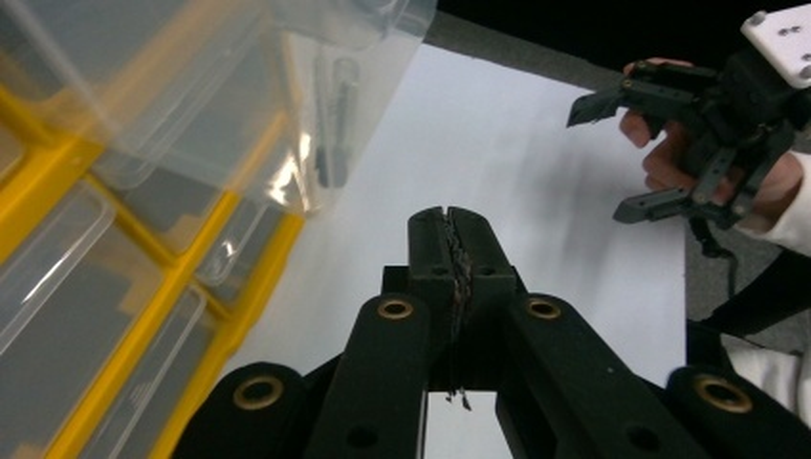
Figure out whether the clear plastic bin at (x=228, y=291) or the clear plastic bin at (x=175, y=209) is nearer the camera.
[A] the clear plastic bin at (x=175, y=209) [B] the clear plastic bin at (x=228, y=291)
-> [A] the clear plastic bin at (x=175, y=209)
